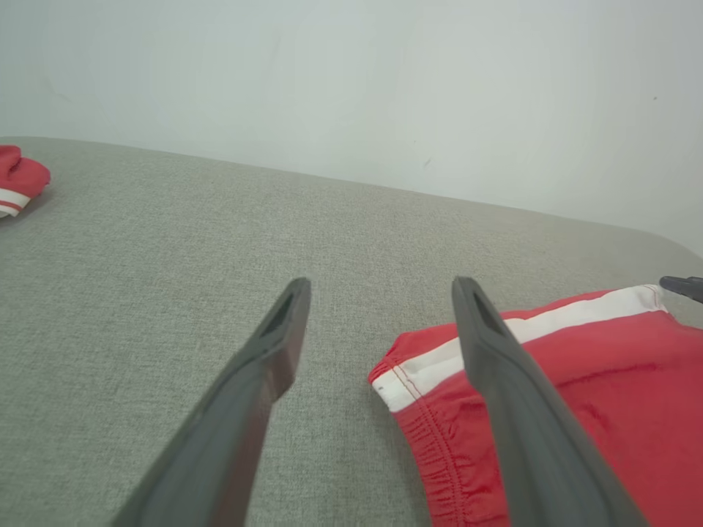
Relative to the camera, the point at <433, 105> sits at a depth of 59.1 cm.
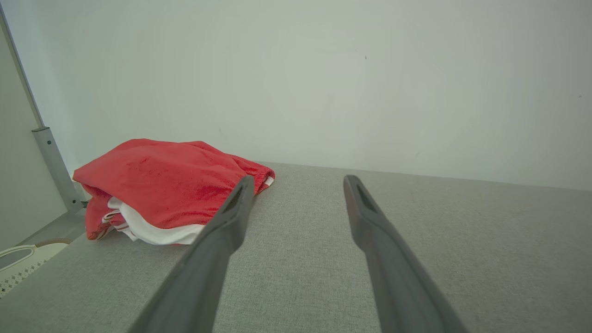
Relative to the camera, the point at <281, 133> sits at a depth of 67.5 cm.
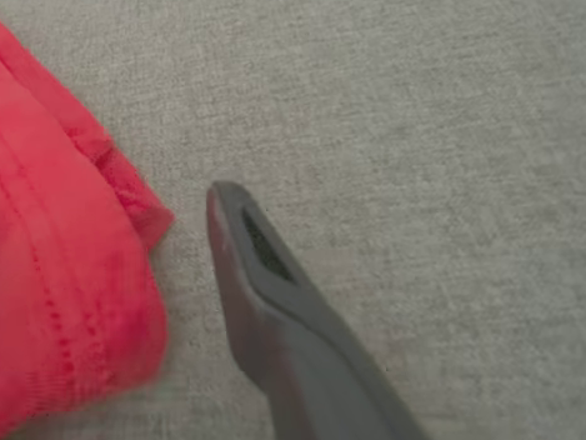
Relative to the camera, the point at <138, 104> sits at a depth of 16.2 cm.
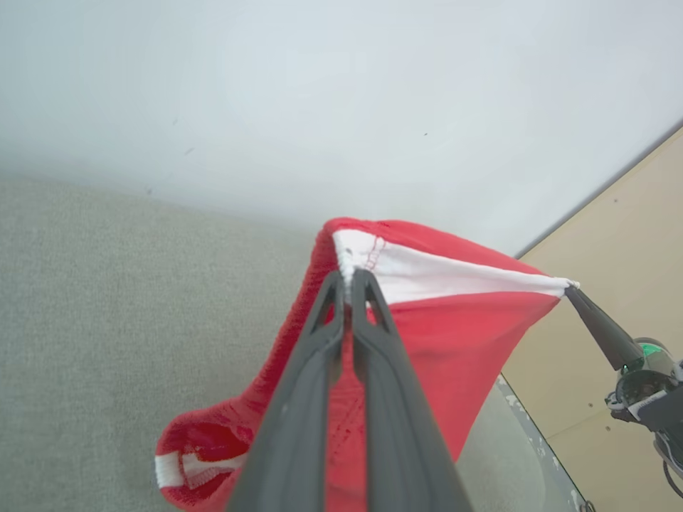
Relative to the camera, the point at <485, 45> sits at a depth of 62.0 cm.
